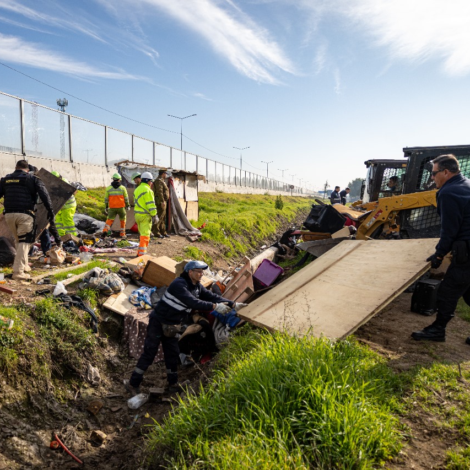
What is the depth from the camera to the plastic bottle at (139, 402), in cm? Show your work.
Edges: (128, 407), (148, 395)
Actual size across the view ≈ 28.5 cm
Size in pixels = √((148 - 128)² + (407 - 395)²) = 23 px
Focal length ≈ 360 px
Distance from the camera = focal length · actual size / size in pixels = 360 · 28.5 / 23 = 446.1 cm
